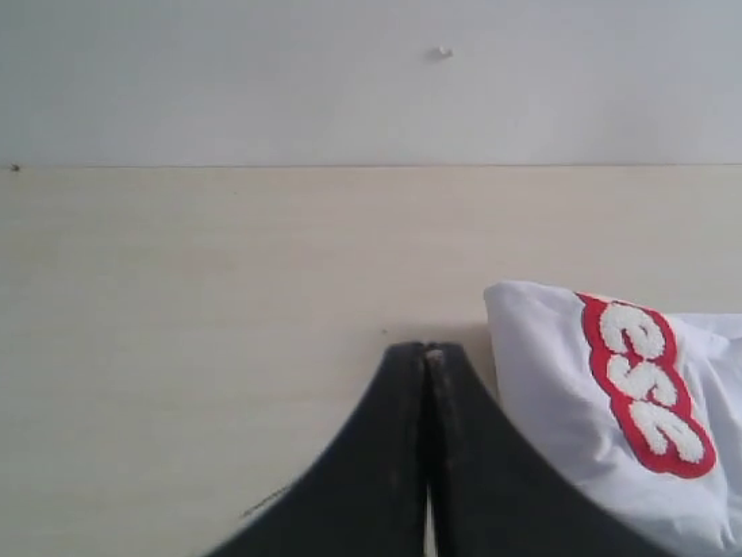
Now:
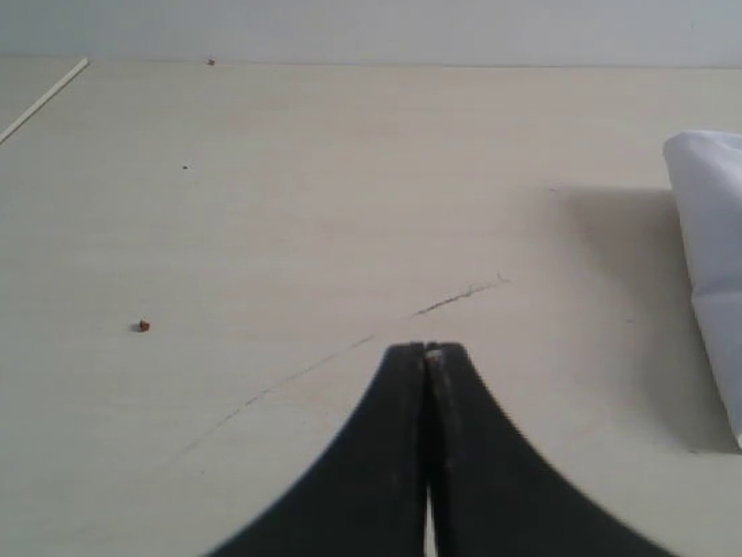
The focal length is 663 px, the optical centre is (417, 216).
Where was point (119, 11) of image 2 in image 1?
out of view
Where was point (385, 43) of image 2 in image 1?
[216, 145]
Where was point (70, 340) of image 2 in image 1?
out of view
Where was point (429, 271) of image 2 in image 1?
[255, 452]
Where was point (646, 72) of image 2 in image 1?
[476, 171]
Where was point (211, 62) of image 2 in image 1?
[16, 168]
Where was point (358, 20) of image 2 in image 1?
[184, 124]
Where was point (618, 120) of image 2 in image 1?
[448, 235]
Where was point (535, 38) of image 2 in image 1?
[371, 140]
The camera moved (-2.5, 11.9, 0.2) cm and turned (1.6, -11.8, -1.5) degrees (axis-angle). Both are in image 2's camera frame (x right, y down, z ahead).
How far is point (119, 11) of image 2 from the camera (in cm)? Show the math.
Match in image 1: out of view, so can't triangulate
Depth by eye ≈ 64.5 cm
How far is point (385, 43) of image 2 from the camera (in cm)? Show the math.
Match in image 1: (216, 145)
Lens distortion: small
With the camera's turn undone = (216, 145) rotated by (-1.6, 11.8, 1.5) degrees = (360, 163)
Disparity in y = 163 − 43 = 120 px
Pixels from centre = 163 − 216 = -53 px
Depth = (focal length × move down − pixels from centre × move ahead) / disparity = (663 × 11.9 − (-53) × 0.2) / 120 = (7889.7 − (-10.6)) / 120 = 7900.3 / 120 = 65.8 cm
